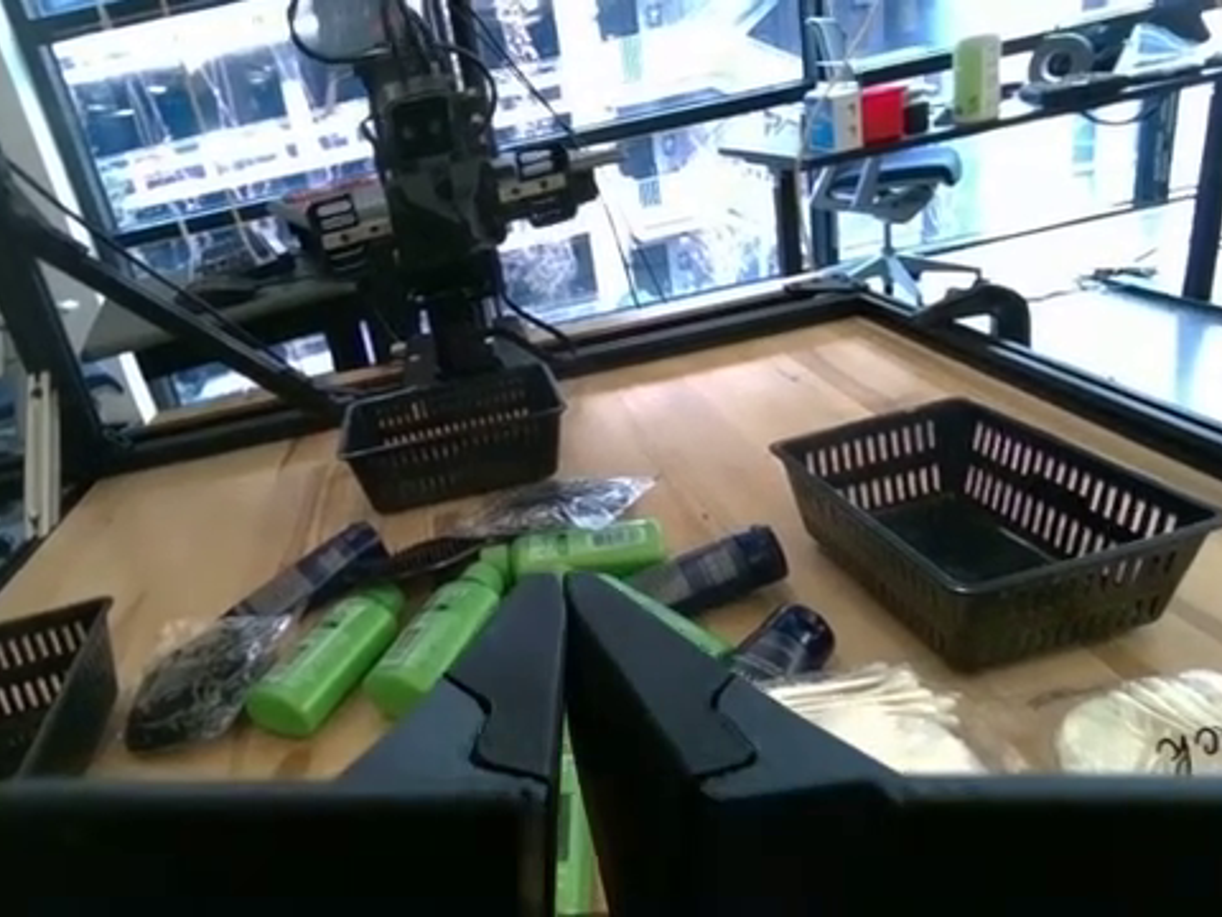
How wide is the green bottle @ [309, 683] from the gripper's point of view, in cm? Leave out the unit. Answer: 3
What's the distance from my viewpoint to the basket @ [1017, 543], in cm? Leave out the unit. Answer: 40
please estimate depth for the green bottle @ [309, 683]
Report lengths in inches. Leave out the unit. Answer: 15
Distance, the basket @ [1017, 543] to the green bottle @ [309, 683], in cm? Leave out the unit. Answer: 35
